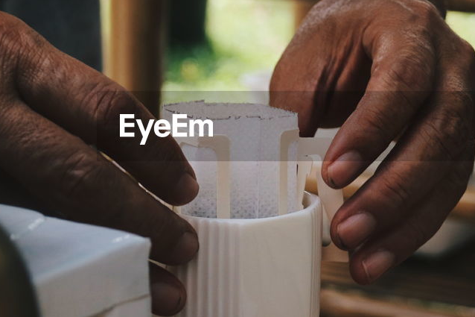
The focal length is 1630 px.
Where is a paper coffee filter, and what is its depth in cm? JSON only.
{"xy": [243, 157], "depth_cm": 76.3}
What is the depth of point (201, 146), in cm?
75.5
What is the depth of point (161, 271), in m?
0.745
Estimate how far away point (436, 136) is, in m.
0.892
